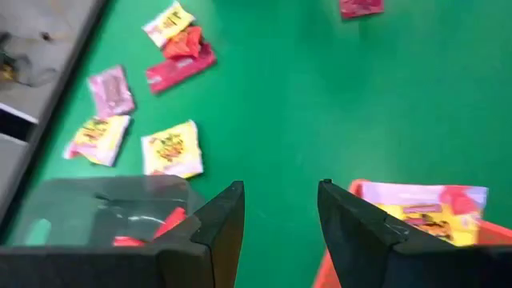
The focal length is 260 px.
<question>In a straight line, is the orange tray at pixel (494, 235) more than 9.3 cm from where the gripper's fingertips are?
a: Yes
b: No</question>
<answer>a</answer>
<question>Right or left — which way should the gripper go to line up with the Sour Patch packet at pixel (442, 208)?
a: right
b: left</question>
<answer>a</answer>
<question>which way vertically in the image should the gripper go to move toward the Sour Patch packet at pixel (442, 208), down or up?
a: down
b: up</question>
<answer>a</answer>
